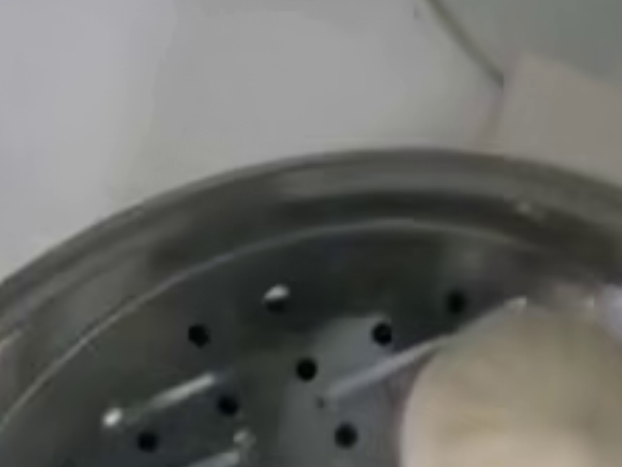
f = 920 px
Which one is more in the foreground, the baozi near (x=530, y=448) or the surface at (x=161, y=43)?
Should be the baozi near (x=530, y=448).
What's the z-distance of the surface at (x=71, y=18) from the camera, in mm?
Roughly 452mm from the viewpoint.
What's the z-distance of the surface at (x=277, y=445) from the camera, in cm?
It's about 27.9cm away.
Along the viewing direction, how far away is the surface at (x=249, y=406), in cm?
Estimated at 28.0cm.
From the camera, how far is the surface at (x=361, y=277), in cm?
It's 27.3cm away.
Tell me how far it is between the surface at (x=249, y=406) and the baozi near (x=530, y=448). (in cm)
Roughly 8.7cm in a straight line.
